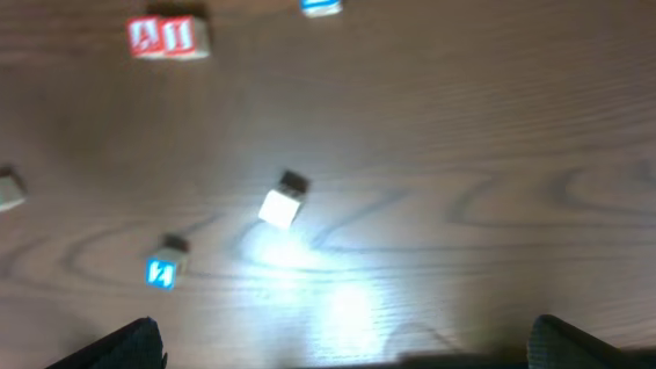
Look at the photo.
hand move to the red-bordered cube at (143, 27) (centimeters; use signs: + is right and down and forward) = (-17.6, -7.9, 29.3)
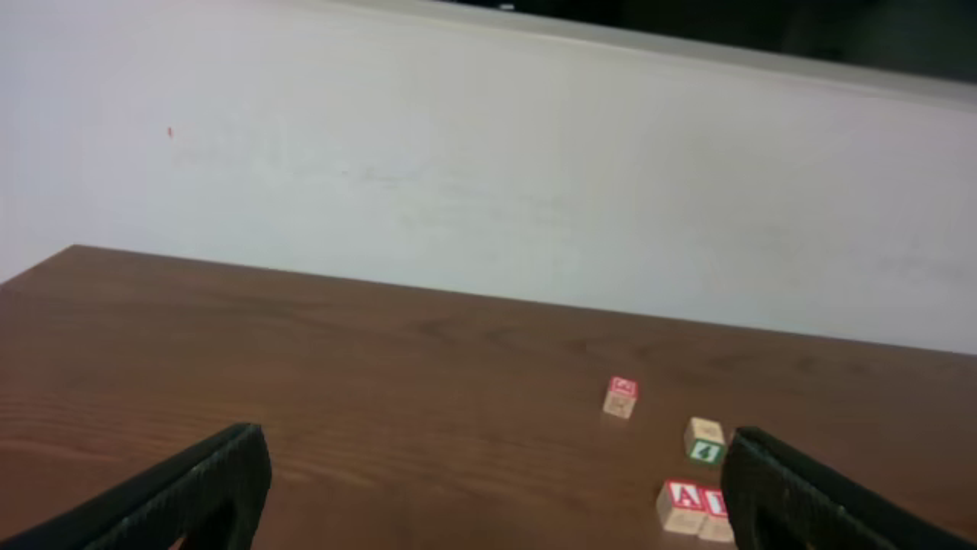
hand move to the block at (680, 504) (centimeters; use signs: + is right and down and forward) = (15.9, 28.6, 21.9)
